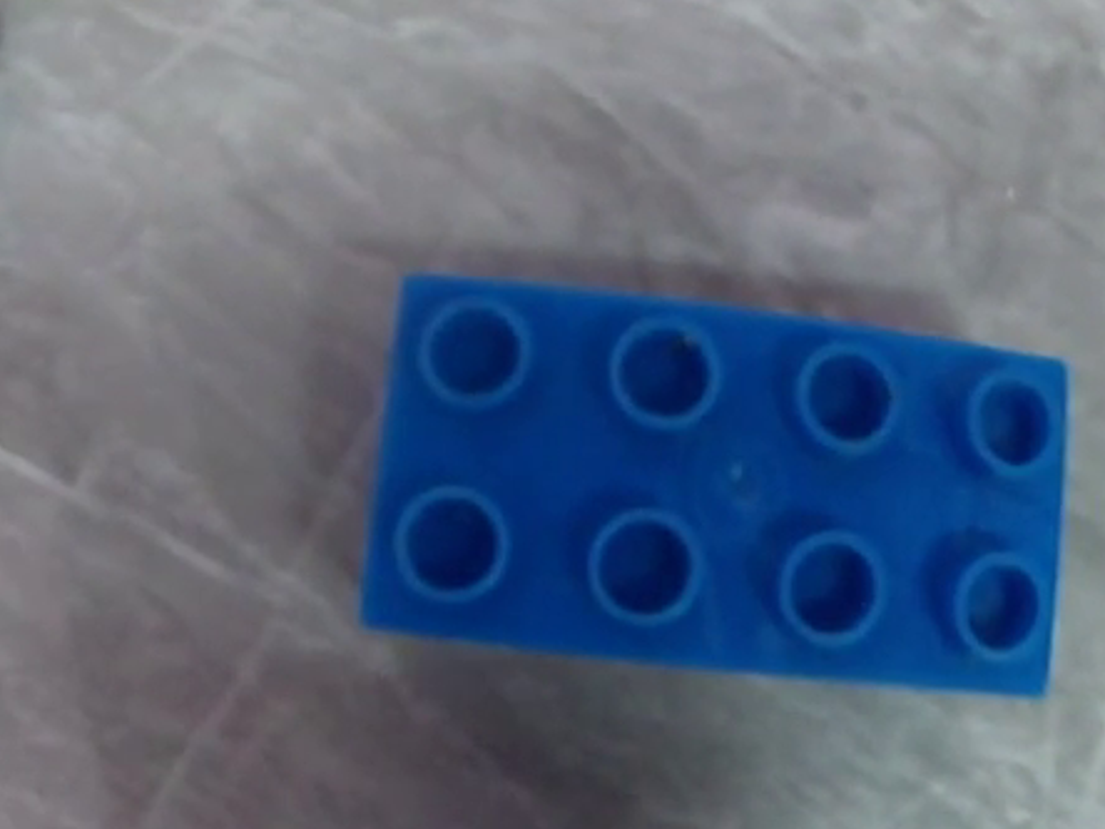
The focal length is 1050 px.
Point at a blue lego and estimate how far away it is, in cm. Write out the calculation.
Location: (623, 476)
Opposite edges: (701, 666), (743, 309)
Span in the image = sqrt((743 - 701)**2 + (666 - 309)**2) = 359 px
Physical span ~ 3.1 cm
Distance = focal length * physical span / span in the image = 1050 * 3.1 / 359 = 9.1 cm
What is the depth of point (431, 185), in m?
0.111
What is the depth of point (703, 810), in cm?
10.5
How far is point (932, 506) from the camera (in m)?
0.085
